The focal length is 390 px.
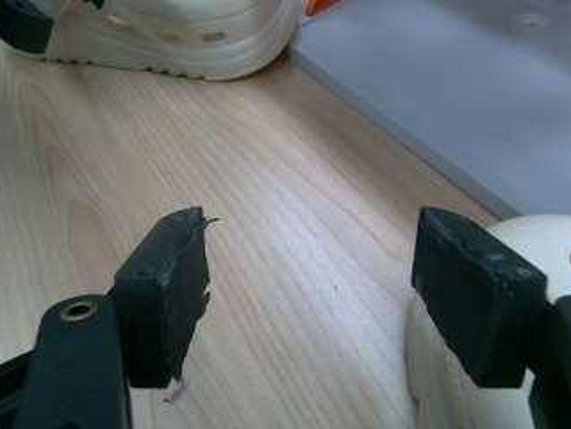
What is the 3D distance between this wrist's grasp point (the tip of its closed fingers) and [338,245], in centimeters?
9.0

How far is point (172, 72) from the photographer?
28.6 cm

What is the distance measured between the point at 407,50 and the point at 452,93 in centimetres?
5.0

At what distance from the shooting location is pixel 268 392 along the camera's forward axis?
167 millimetres

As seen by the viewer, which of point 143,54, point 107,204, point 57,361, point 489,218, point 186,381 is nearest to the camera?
point 57,361

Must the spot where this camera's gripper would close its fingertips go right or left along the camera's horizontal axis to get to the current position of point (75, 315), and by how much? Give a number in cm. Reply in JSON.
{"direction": "left", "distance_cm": 4.3}

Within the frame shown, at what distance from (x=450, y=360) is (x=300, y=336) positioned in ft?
0.217

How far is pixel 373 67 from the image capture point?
25.9 centimetres

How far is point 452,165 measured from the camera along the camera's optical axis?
8.24 inches

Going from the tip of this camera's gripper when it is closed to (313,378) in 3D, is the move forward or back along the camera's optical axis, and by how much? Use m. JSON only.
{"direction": "forward", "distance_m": 0.056}

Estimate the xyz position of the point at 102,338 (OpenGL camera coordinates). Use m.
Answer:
(-0.029, -0.019, -0.060)

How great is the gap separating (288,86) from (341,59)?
4.1cm

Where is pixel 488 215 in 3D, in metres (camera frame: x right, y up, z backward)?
(0.103, 0.000, -0.199)

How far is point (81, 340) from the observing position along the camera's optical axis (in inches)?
2.35

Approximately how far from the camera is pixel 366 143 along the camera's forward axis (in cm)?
23.4

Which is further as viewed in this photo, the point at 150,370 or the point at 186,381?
the point at 186,381

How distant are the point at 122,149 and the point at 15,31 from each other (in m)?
0.097

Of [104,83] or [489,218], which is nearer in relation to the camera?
[489,218]

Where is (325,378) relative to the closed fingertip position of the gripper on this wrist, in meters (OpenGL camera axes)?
(0.010, -0.064, -0.055)

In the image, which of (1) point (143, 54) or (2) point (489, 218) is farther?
(1) point (143, 54)

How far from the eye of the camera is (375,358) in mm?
169

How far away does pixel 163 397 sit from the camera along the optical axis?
6.72 inches

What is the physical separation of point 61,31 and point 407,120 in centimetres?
26.4

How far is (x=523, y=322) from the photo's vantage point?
2.76 inches

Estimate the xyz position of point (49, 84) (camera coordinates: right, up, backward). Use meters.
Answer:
(-0.189, 0.103, -0.304)

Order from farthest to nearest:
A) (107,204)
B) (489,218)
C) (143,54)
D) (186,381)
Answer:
1. (143,54)
2. (107,204)
3. (489,218)
4. (186,381)
